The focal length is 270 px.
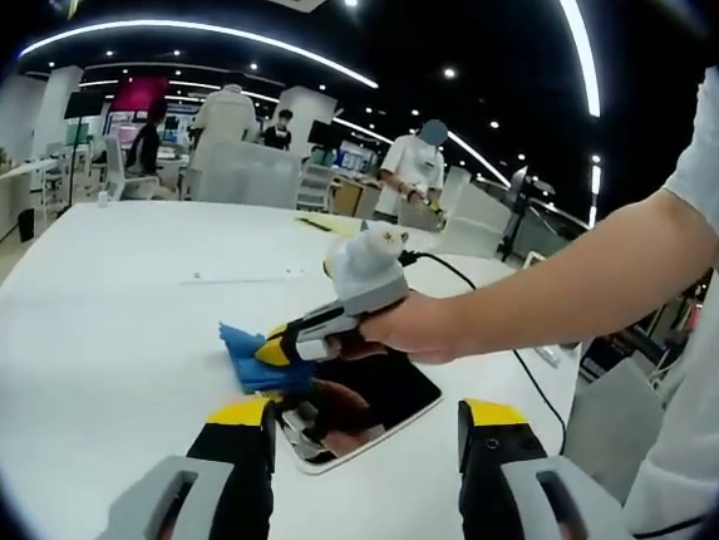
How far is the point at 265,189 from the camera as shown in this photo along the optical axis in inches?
42.26

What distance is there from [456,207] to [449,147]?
5409 millimetres

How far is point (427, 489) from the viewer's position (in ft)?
0.642

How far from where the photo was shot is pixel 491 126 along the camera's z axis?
4169 mm

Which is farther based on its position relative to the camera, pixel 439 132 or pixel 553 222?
pixel 553 222

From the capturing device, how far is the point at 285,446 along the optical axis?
20.7cm

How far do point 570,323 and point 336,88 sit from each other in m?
6.346

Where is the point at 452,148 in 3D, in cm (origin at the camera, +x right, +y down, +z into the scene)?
(217.3, -289.4, 555.8)

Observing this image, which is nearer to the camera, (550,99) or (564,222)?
(550,99)

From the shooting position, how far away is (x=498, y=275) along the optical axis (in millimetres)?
1278

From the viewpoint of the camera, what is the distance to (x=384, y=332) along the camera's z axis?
0.241 metres

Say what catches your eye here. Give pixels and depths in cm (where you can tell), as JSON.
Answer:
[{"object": "black cable", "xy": [538, 389]}, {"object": "blue cleaning cloth", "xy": [250, 362], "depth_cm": 27.5}]

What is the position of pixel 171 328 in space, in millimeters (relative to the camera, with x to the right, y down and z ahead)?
(-257, 75, 289)

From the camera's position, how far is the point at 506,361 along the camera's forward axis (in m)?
0.482

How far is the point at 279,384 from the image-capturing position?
269mm

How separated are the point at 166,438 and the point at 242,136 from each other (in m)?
2.277

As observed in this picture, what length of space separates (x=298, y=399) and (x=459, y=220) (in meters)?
1.161

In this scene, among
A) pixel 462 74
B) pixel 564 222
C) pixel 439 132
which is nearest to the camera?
pixel 439 132
